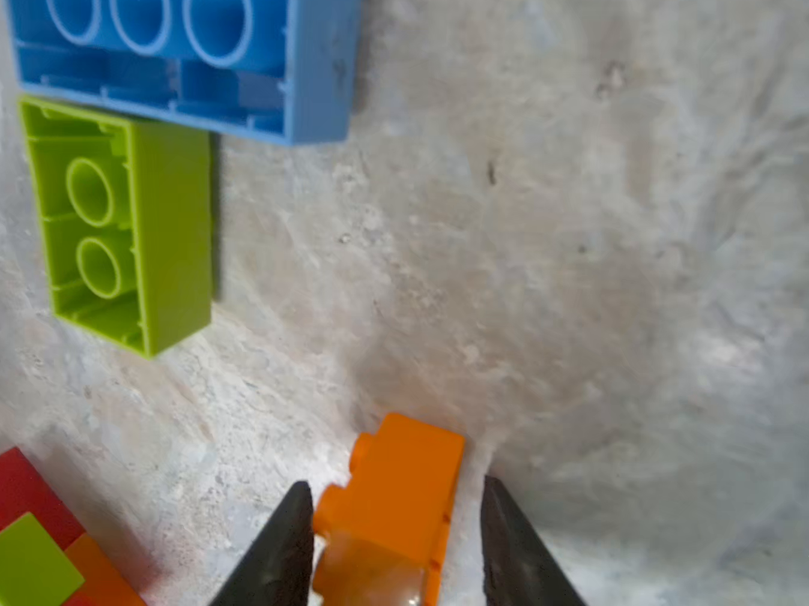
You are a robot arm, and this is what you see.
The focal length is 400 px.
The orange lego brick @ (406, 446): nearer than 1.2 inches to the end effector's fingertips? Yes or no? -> Yes.
